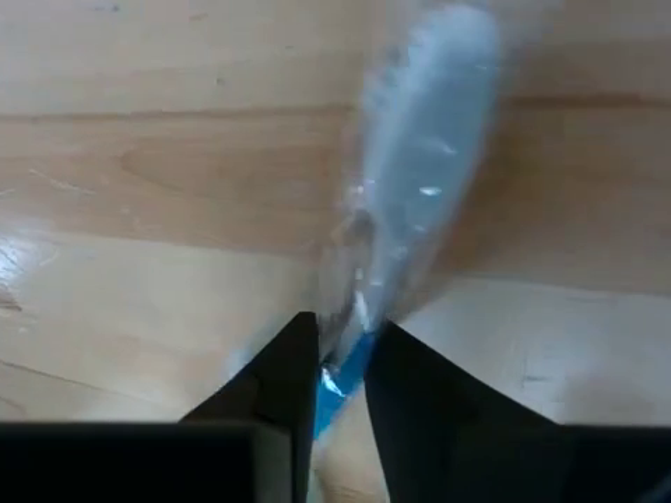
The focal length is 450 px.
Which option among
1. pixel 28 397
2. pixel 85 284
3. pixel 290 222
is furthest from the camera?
pixel 28 397

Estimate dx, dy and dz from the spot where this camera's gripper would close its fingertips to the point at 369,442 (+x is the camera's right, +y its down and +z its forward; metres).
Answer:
(0.009, 0.040, 0.032)

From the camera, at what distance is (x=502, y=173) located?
79 millimetres

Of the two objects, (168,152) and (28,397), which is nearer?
(168,152)

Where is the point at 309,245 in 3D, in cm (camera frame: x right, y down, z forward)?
(-0.6, -0.1, 10.1)

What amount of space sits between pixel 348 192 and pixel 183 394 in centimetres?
11.6

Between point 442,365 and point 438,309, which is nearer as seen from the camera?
point 442,365

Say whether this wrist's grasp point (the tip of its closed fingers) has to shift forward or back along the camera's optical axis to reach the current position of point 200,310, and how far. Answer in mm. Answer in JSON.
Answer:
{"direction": "forward", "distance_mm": 20}

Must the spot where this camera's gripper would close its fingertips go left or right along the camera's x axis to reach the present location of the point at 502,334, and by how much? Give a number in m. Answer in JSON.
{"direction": "right", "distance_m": 0.034}

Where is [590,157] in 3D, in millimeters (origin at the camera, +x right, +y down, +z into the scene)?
(39, -14, 73)

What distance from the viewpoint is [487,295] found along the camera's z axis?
0.095 m

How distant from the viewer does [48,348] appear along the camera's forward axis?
18.2 centimetres

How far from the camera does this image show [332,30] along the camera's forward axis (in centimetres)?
7.2

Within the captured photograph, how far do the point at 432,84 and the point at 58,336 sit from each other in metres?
0.171

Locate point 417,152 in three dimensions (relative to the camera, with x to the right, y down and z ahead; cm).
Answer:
(1.4, -1.7, 8.1)

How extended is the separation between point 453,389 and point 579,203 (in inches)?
1.46

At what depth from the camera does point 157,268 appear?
0.124 metres

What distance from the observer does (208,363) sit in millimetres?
146

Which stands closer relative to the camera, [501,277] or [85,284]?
[501,277]

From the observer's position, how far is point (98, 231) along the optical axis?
12.2cm

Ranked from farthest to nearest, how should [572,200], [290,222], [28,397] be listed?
1. [28,397]
2. [290,222]
3. [572,200]

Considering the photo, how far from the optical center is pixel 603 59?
0.065m

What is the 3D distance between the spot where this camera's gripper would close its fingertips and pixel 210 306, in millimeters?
41

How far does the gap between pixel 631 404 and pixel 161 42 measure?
120mm

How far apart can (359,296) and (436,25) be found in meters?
0.057

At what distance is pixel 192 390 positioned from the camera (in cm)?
16.1

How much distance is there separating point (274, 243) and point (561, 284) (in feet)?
0.193
